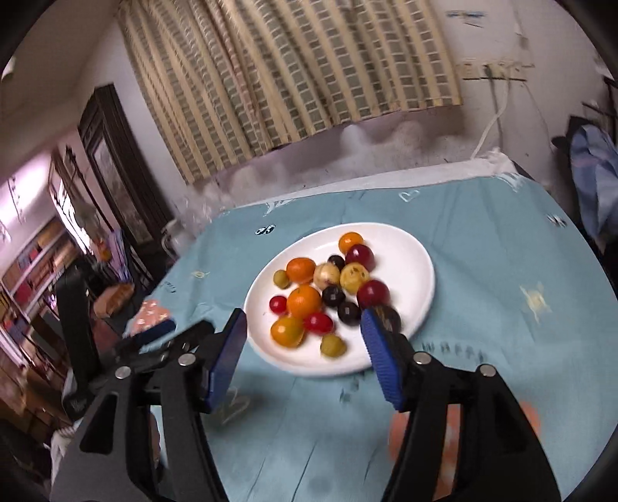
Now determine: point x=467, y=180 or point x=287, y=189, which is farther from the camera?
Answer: point x=287, y=189
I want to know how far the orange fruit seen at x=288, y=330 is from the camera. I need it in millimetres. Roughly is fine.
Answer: 259
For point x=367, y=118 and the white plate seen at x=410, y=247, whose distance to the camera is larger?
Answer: point x=367, y=118
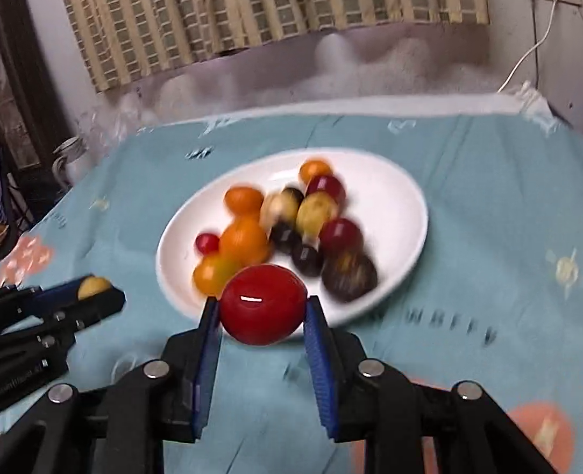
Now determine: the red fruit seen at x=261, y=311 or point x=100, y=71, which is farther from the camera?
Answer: point x=100, y=71
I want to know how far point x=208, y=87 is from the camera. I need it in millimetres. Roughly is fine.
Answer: 1107
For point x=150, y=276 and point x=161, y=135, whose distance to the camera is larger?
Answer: point x=161, y=135
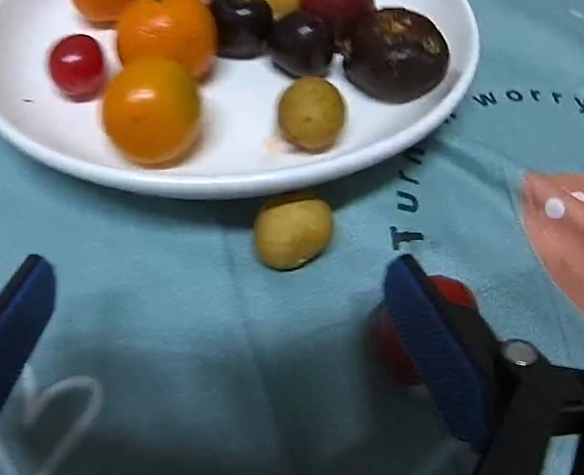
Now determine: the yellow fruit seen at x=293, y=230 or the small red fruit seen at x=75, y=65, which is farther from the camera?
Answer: small red fruit
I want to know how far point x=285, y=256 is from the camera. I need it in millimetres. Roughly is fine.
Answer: 148
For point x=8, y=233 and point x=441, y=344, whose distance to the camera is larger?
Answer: point x=8, y=233
